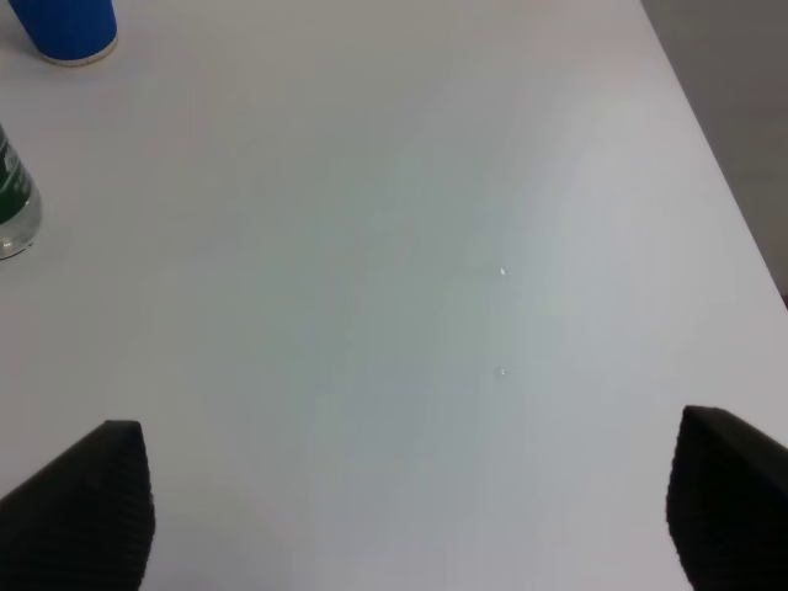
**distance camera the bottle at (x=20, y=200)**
About 420mm

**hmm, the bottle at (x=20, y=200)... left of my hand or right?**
Left

